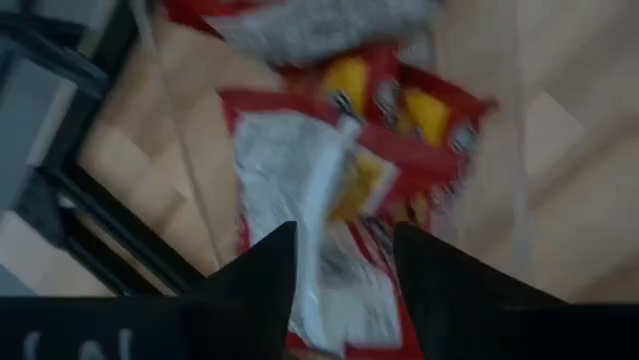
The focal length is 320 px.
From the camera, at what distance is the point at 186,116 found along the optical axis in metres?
0.27

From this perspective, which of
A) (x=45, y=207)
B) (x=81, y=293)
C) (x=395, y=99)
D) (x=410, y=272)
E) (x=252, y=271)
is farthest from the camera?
(x=81, y=293)

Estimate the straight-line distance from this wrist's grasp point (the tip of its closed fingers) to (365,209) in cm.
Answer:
4.5

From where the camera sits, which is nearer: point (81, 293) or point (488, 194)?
point (488, 194)

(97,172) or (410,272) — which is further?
(97,172)

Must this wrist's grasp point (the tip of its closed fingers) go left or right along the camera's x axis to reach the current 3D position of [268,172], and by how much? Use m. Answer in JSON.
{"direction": "left", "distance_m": 0.035}

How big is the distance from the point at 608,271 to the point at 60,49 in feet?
1.46

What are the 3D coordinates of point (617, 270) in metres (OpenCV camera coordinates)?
(0.214, 0.063, 0.232)

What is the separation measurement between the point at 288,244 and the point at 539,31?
22.0 centimetres

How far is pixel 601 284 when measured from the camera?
9.33 inches

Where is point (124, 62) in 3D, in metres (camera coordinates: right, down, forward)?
(-0.165, -0.101, 0.268)

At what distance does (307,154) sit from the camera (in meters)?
0.14

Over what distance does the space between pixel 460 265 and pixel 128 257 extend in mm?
331

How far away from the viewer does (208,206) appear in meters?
0.29

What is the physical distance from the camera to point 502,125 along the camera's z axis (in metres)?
0.22

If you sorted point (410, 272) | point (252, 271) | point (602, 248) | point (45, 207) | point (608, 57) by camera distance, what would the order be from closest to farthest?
point (252, 271), point (410, 272), point (608, 57), point (602, 248), point (45, 207)

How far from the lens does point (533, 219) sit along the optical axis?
23.5 cm

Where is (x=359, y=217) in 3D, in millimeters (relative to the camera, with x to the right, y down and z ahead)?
(18, 16, 153)

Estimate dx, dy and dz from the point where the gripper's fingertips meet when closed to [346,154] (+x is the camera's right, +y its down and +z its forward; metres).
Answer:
(0.001, -0.032, 0.035)

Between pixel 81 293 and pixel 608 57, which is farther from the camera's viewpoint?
pixel 81 293

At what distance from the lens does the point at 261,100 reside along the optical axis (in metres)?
0.15

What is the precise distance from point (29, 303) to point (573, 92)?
272 mm

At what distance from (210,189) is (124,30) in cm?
14.3

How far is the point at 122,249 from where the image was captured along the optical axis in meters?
0.31

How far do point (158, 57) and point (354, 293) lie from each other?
24.2 cm

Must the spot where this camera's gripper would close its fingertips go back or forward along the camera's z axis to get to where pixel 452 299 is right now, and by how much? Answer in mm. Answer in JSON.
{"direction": "back", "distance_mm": 40}

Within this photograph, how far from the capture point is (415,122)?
15.5 centimetres
